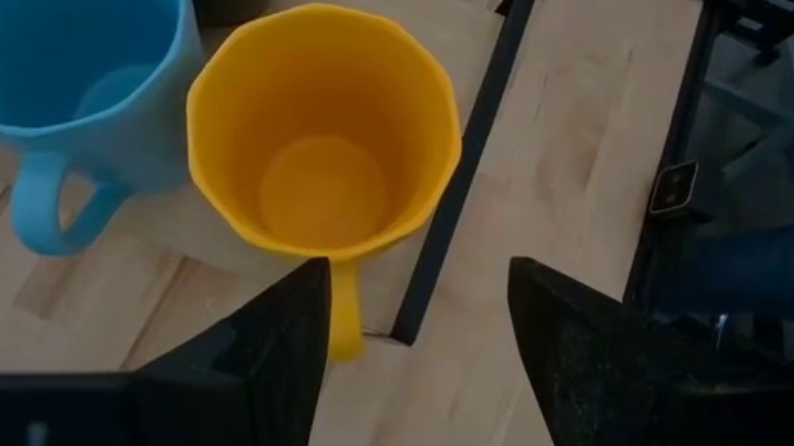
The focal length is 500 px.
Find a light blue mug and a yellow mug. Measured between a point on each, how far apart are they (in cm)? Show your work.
Light blue mug: at (48, 37), depth ≈ 19.6 cm
Yellow mug: at (324, 138), depth ≈ 23.7 cm
Difference across the image ≈ 11.2 cm
Depth difference = 23.7 - 19.6 = 4.1 cm
Total distance = sqrt(difference across the image^2 + depth difference^2) = sqrt(11.2^2 + 4.1^2) = 11.9 cm
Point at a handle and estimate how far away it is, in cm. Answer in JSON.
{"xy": [51, 239], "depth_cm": 15.9}
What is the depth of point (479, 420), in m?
0.382
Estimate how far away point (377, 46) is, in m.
0.177
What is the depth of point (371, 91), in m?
0.199
